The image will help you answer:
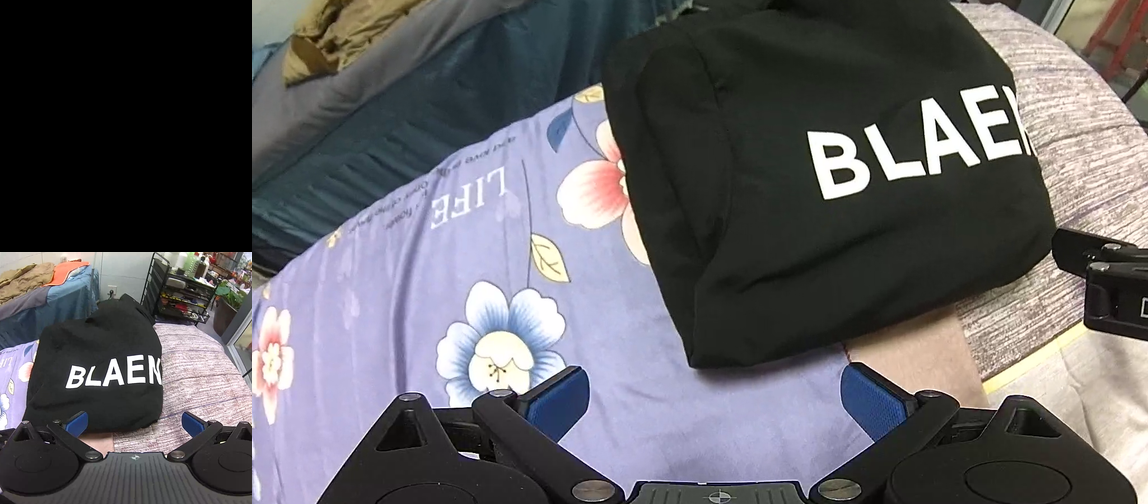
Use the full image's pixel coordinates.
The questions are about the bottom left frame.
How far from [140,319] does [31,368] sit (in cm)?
33.9

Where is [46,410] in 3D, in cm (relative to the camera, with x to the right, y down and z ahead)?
(-17.5, 7.0, 27.7)

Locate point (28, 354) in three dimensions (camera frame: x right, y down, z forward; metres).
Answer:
(-0.320, -0.078, 0.392)

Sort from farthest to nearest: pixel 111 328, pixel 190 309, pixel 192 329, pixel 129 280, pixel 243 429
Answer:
pixel 129 280 > pixel 190 309 > pixel 192 329 > pixel 111 328 > pixel 243 429

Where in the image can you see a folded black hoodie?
(99, 360)

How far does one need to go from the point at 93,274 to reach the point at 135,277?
0.474 m

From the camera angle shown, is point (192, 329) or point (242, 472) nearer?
point (242, 472)

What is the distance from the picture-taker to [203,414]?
26.8 cm

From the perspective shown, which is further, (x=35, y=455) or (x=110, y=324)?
(x=110, y=324)

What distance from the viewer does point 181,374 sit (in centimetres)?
32.9

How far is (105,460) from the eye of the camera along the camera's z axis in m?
0.055

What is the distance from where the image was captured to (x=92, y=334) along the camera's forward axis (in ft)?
1.126

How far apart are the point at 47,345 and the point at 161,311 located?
68.8 centimetres

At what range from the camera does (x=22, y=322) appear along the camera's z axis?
2.159 ft

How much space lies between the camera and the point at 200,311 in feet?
2.553

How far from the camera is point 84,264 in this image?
2.641 feet

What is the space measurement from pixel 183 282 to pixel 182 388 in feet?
2.135

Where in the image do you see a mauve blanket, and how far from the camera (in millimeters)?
(198, 372), 329 millimeters

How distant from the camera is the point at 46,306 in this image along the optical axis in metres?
0.617
